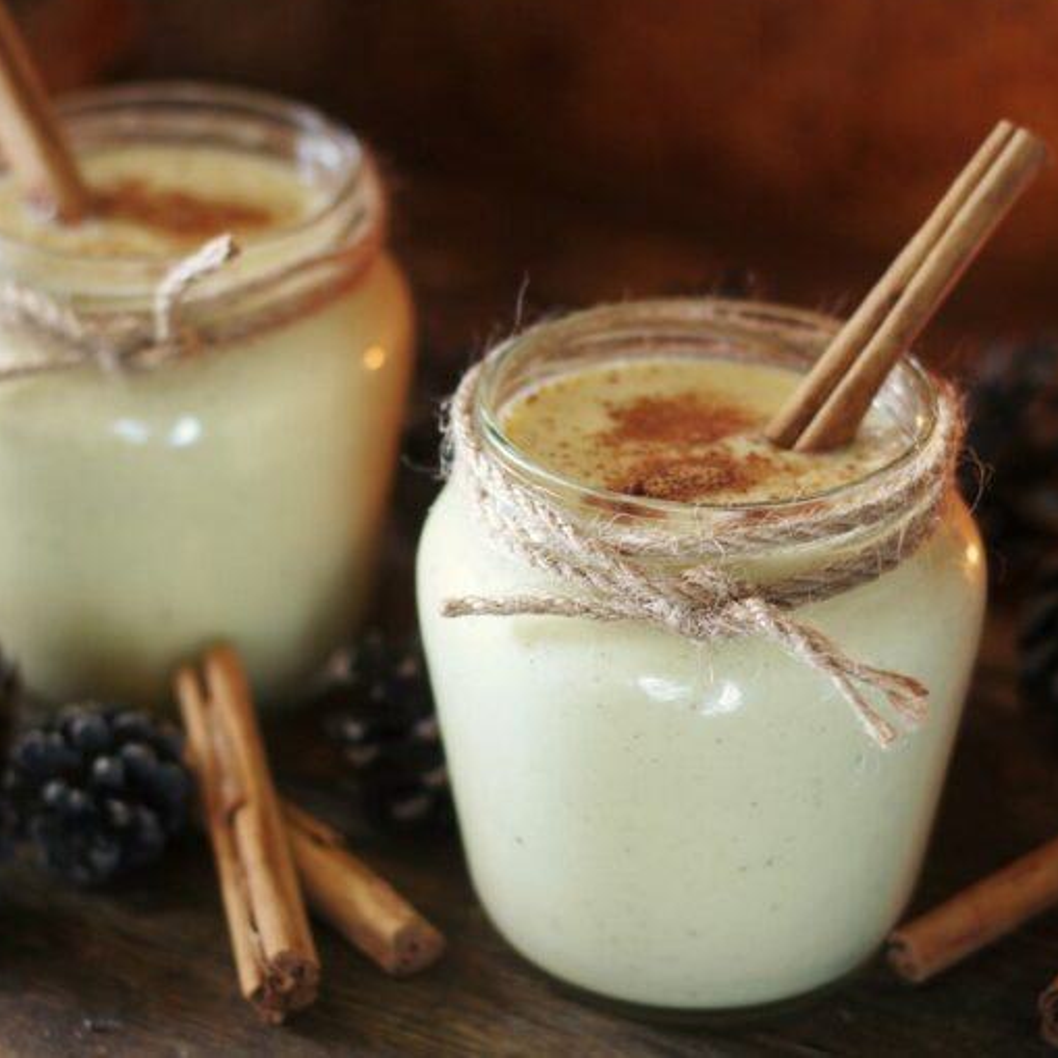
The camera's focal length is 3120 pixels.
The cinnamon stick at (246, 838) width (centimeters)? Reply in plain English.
Roughly 1.1 cm.

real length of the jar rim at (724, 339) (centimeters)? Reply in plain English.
Approximately 6.6 cm.

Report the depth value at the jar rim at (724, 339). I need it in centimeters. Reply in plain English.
It's about 45.9 cm away.

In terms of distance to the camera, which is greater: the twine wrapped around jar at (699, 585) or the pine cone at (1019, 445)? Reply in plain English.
The pine cone is the farther one.

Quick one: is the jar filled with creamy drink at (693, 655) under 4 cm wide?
No

